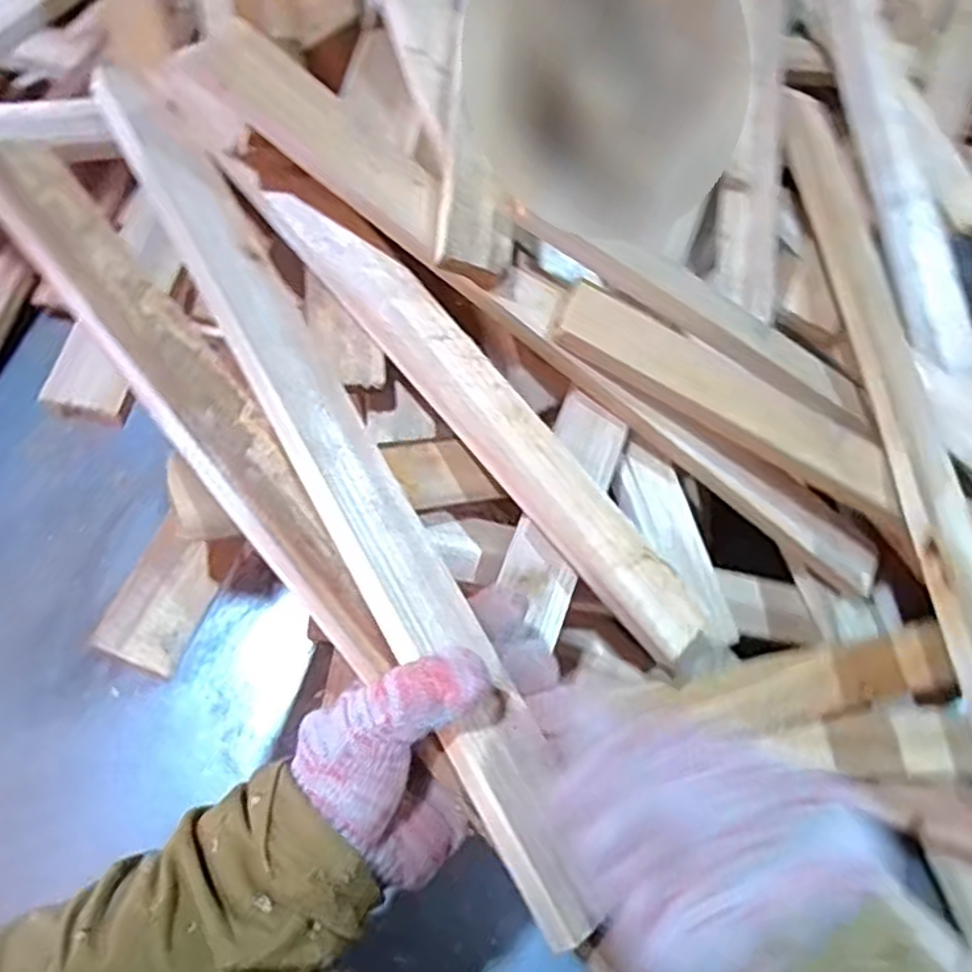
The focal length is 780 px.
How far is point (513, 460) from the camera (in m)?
0.424
